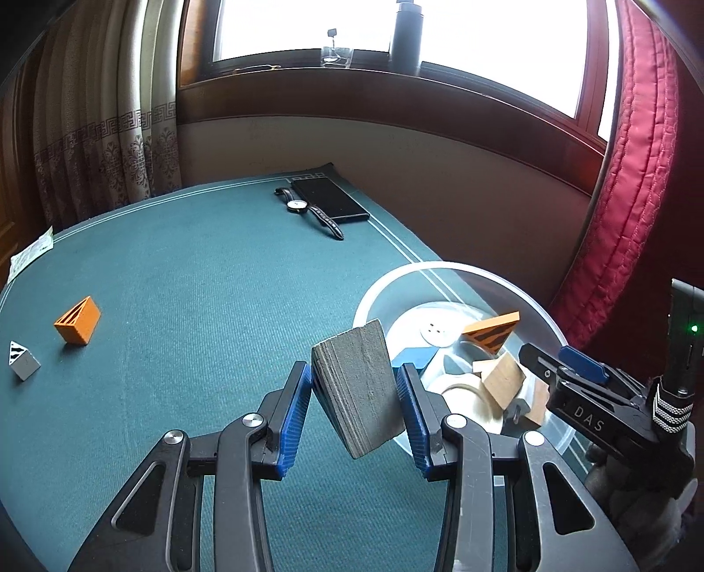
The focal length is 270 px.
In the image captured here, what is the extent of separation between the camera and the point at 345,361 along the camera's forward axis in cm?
10.0

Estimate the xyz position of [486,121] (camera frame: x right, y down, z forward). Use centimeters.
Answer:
(26.2, -34.3, 39.4)

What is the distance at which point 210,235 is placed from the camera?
0.321 metres

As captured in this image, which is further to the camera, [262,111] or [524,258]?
[524,258]

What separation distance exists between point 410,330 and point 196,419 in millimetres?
198

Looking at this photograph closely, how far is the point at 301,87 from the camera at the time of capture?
426mm

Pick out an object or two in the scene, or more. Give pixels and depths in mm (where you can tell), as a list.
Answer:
- red curtain (625, 176)
- wristwatch (297, 206): 383 mm
- small white striped wedge (22, 361)
- paper slip (31, 255)
- orange wedge (78, 324)
- black phone (330, 200): 409 mm

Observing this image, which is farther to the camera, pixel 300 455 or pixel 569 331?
pixel 569 331

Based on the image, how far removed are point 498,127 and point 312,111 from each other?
14.97 inches

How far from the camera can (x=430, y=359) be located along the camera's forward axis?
0.193 metres

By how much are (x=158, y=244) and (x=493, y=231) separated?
634mm

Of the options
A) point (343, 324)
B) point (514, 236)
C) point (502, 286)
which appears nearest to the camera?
point (343, 324)

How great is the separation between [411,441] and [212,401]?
155mm

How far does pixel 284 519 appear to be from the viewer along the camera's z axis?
0.399 ft

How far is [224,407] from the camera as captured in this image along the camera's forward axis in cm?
17.1

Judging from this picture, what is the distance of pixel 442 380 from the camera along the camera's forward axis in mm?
184

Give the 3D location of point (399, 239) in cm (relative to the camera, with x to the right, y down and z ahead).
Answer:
(6.6, -8.1, 36.5)

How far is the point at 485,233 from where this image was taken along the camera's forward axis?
54.6 cm
